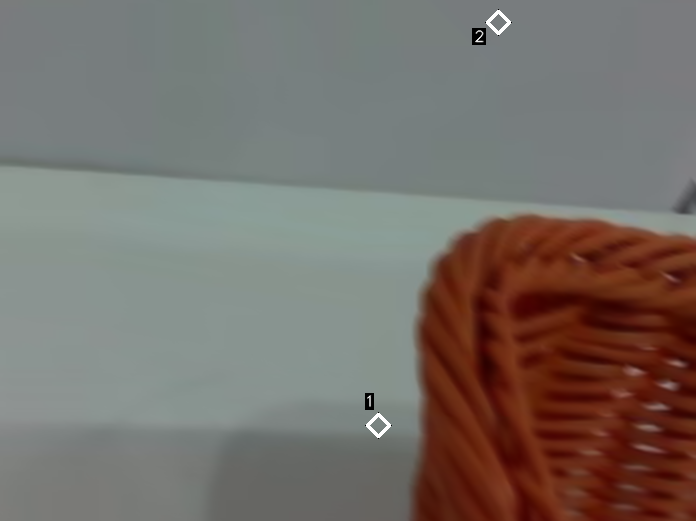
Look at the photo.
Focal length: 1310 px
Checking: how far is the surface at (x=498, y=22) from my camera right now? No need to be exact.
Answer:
Approximately 41 centimetres.
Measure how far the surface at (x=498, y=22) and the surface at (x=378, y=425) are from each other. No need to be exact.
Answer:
Approximately 13 centimetres.
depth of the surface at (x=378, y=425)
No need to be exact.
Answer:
Approximately 38 centimetres.
